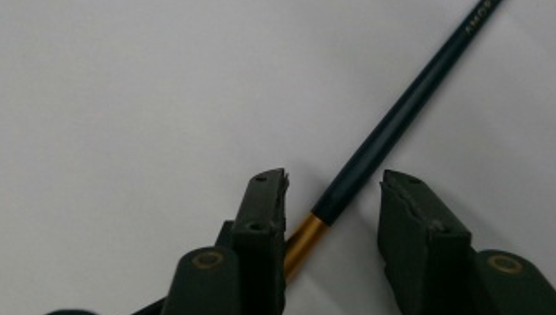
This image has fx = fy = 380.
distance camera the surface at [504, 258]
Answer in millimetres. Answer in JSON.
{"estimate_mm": 64}
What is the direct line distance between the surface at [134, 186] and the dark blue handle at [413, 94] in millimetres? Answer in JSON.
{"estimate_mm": 93}
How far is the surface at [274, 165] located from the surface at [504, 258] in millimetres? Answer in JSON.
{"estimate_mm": 69}
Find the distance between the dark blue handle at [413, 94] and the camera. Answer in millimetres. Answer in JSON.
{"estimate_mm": 113}
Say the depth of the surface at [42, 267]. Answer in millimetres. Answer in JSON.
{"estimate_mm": 125}
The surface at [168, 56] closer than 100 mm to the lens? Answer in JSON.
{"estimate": false}
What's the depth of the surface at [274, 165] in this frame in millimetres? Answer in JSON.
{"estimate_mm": 118}
